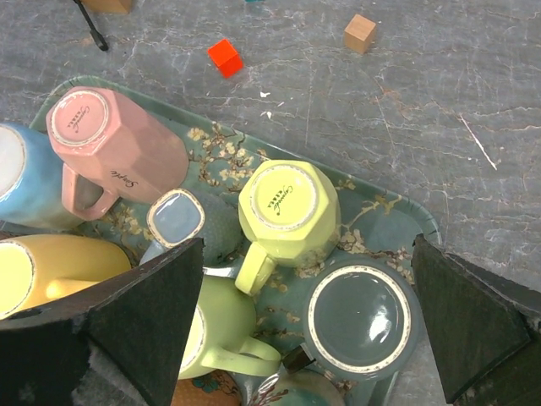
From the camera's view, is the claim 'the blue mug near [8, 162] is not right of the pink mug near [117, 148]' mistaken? no
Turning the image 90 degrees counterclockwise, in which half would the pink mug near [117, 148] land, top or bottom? bottom
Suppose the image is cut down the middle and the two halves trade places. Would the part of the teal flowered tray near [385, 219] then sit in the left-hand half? yes
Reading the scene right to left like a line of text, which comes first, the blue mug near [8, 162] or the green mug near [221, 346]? the green mug
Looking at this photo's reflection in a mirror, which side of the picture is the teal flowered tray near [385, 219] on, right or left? left
